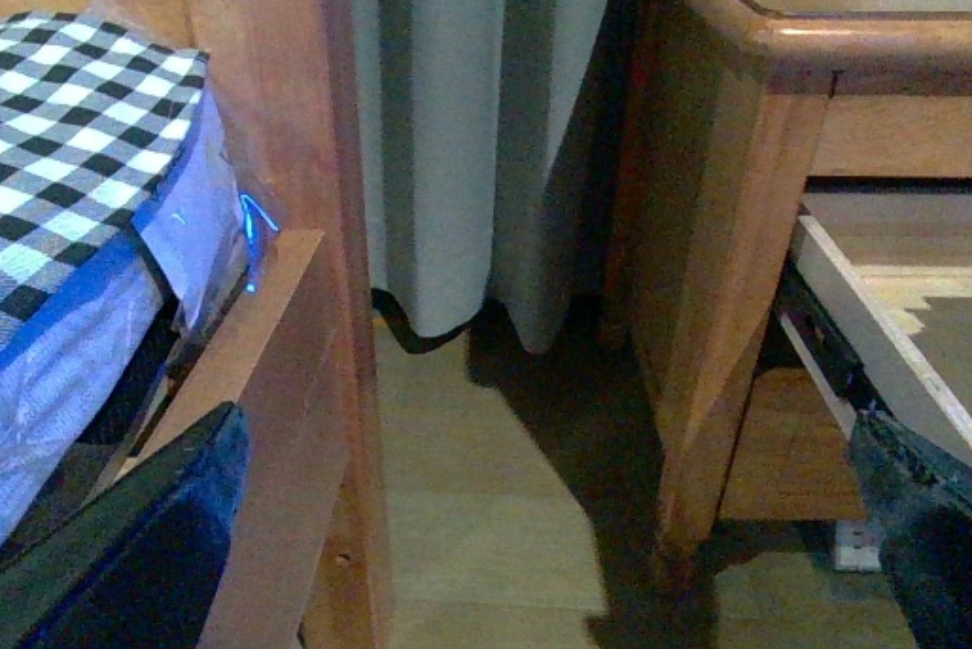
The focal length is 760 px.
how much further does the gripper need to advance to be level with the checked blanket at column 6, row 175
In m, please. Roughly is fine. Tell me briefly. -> Roughly 0.15 m ahead of the tips.
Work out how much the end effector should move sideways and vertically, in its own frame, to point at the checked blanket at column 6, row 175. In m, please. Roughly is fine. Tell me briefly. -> You'd move 0.16 m left and 0.02 m down.
